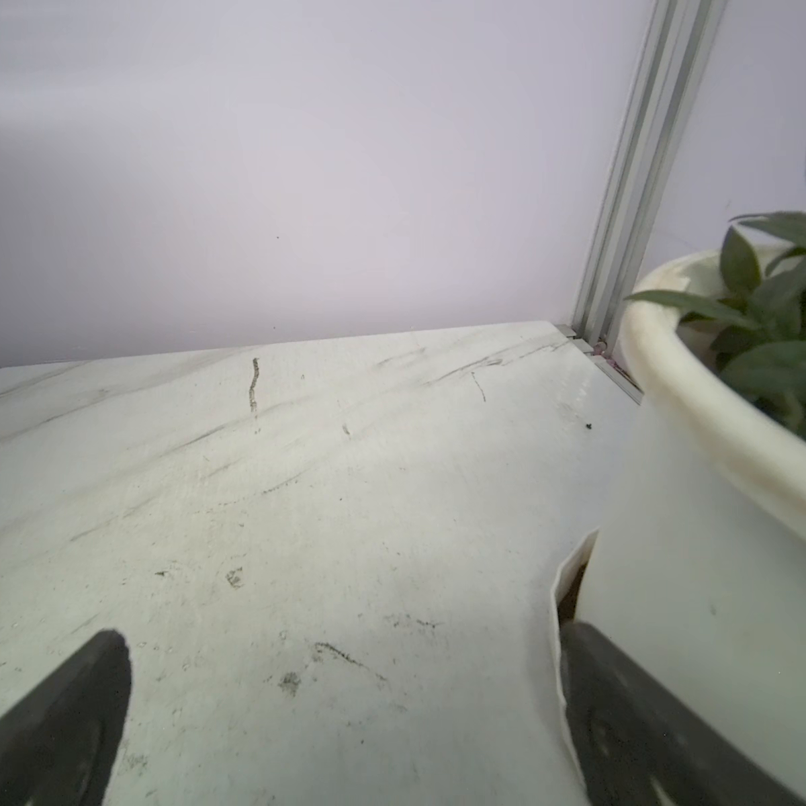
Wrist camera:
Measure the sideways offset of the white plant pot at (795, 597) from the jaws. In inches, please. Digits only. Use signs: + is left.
-3.4
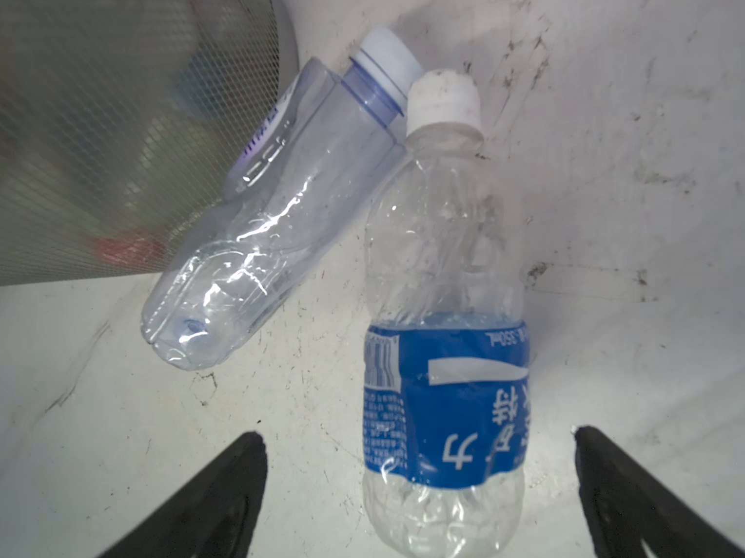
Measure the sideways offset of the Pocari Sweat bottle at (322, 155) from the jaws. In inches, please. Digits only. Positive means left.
1.6
